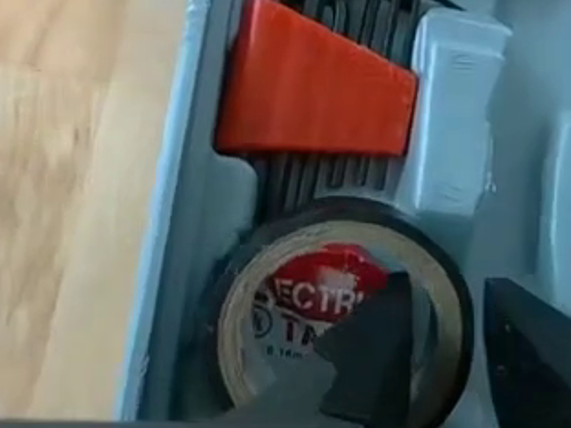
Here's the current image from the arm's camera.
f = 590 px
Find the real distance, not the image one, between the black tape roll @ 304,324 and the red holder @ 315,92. 1.6 inches
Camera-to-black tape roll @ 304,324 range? 4.0 inches
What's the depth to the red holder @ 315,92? 4.0 inches
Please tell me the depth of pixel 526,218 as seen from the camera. 4.7 inches
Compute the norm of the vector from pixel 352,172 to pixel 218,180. 0.9 inches
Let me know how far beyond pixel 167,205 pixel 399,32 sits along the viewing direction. 0.8 inches
